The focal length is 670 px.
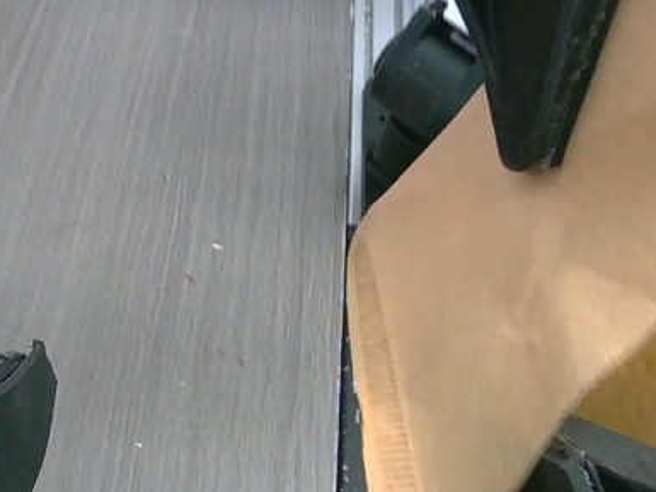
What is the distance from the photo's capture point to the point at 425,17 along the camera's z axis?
44.2cm

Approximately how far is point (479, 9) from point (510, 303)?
65 mm

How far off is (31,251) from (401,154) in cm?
27.9

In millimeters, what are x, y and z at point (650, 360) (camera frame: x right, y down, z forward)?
(50, 18, 109)

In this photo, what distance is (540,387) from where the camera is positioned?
0.100m

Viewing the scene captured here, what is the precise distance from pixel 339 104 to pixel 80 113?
22.2 cm

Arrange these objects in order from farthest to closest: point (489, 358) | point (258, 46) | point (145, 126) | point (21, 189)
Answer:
point (258, 46) > point (145, 126) > point (21, 189) > point (489, 358)

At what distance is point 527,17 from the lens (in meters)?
0.129

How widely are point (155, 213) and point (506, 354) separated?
16.78 inches

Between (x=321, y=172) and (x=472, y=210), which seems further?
(x=321, y=172)

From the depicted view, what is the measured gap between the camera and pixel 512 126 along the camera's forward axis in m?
0.131

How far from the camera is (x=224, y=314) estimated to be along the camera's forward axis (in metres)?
0.468

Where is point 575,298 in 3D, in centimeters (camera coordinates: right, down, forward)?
(3.6, 0.8, 10.2)

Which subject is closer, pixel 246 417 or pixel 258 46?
pixel 246 417

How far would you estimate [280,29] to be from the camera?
2.099ft

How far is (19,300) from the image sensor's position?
1.444 feet

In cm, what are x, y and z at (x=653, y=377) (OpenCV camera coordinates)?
(5.2, 2.1, 11.2)

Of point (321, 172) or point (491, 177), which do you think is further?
point (321, 172)

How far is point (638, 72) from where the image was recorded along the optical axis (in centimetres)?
11.0

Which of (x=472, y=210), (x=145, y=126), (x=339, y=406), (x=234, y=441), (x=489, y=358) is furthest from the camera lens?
(x=145, y=126)

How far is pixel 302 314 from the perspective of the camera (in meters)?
0.481

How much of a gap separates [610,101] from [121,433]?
0.370m

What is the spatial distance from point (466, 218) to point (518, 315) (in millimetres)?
33
